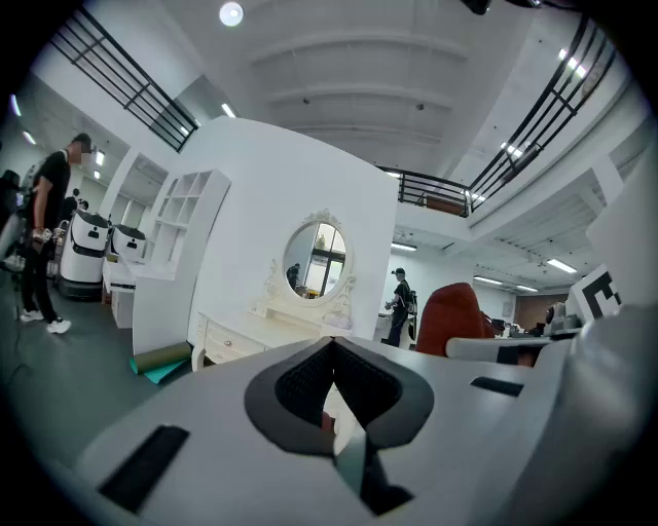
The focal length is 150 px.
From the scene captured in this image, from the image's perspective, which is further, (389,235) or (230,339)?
(389,235)

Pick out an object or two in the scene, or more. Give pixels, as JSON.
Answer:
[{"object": "mirror", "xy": [317, 259]}]

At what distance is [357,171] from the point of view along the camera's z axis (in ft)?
3.882

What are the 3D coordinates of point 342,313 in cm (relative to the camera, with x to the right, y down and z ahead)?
(7.1, 33.9, 94.7)

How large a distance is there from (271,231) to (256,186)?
0.540 meters

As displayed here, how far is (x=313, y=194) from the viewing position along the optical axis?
1176mm

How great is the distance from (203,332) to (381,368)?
1024 mm

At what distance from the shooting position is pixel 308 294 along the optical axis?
105.7 cm

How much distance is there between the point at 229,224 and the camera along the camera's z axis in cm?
126.4

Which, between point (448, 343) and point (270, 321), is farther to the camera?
point (270, 321)

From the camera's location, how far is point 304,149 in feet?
4.305

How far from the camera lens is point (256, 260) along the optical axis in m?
1.136

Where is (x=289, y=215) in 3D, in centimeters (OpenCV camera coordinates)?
(-33.0, -35.4, 116.9)

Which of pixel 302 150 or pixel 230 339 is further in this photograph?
pixel 302 150

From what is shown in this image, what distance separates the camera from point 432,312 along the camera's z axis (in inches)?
6.22

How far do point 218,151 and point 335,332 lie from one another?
249.4 centimetres

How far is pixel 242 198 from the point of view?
4.257 feet

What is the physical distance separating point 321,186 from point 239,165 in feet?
3.456
